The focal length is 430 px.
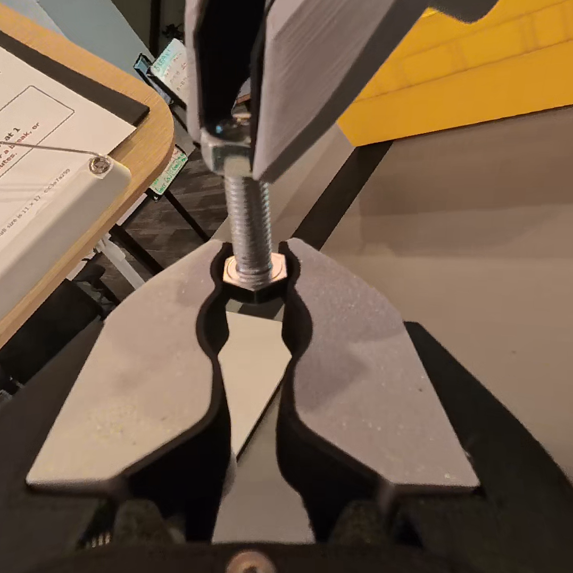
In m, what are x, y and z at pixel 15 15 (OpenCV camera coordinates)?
(-0.194, -0.192, 0.286)

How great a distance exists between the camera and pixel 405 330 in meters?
0.093

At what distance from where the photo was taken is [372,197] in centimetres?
38.8

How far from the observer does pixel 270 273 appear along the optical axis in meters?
0.109

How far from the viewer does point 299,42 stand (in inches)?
2.69

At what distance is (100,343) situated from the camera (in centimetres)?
8.5

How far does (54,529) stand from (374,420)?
0.164 feet

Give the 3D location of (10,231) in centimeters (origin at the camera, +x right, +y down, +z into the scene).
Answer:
(-15.1, -3.0, 22.0)

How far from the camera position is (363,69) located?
7.2cm

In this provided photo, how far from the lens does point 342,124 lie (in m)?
0.434

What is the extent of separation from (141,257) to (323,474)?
1.976m

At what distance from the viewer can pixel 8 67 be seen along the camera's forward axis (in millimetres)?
266

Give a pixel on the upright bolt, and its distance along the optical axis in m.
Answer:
(247, 220), 0.100 m
